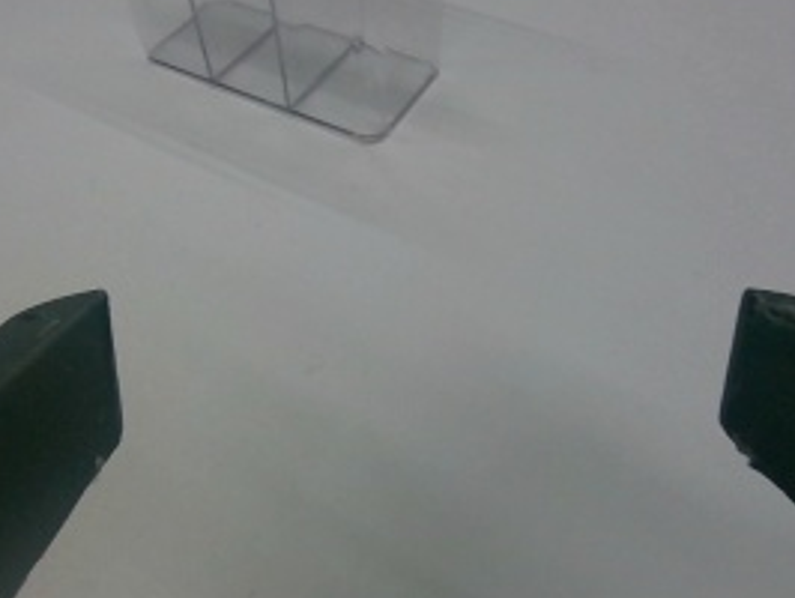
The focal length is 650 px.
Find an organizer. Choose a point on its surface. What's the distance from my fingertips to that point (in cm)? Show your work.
Where the fingertips would meet: at (408, 312), depth: about 11.2 cm
Organizer: at (300, 1), depth: about 22.5 cm
Ahead = object depth - fingertip depth = 22.5 - 11.2 = 11.3 cm
Right of the fingertips: about -2.9 cm
Down from the fingertips: about -10.1 cm
Total distance = sqrt(ahead^2 + right^2 + down^2) = sqrt(11.3^2 + (-2.9)^2 + (-10.1)^2) = 15.4 cm
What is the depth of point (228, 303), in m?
0.219
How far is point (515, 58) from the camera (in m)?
0.292
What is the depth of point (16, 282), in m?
0.228
